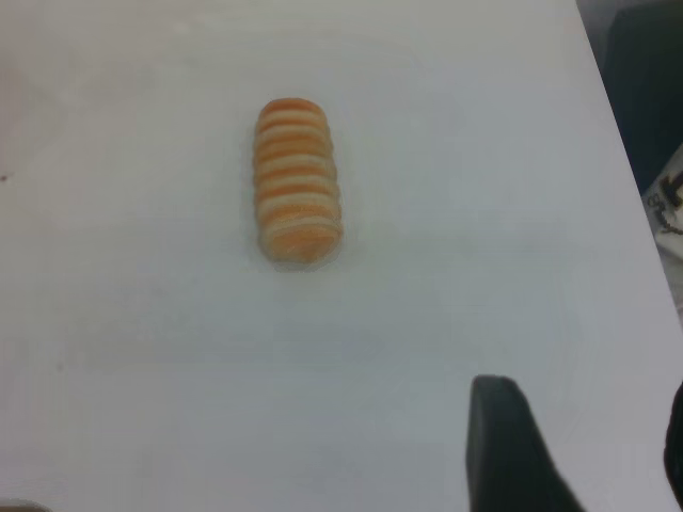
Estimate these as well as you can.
Is the spot at (453, 360) nearer the camera than the spot at (356, 76) is? Reply YES or NO.
YES
How far does the camera sit from the spot at (366, 171)? Write numbers in words.
fifty-four centimetres
Determine the distance from the spot at (356, 76) to the spot at (546, 388). Write numbers in words.
thirty-two centimetres
How long would a straight line from the spot at (588, 82) to the spot at (596, 196) be? Write numbers in words.
thirteen centimetres
Measure the straight-line distance from the spot at (453, 360) to the spot at (523, 454). Write numbers in words.
thirty-seven centimetres
